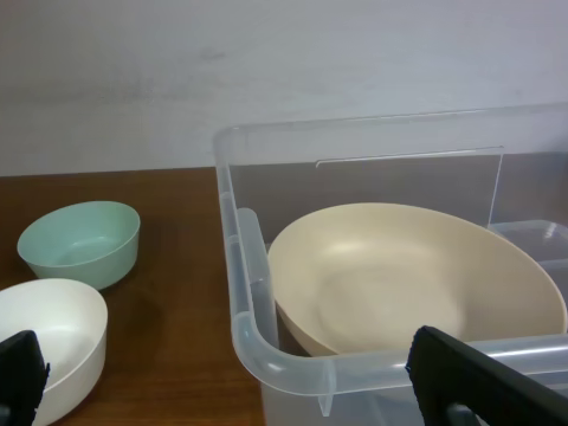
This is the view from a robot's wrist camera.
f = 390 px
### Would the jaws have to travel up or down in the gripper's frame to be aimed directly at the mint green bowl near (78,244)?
down

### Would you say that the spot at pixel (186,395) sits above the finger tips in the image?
no

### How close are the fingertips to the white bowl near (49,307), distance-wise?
26.9 cm

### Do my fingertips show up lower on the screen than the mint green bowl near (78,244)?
yes

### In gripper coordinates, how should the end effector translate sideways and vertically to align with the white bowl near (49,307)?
15.0 cm left; 13.5 cm down

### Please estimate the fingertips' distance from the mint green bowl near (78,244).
37.7 cm

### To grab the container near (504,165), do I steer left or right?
right

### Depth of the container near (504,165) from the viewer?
38.7 cm

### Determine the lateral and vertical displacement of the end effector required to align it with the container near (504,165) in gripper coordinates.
27.8 cm right; 5.3 cm down

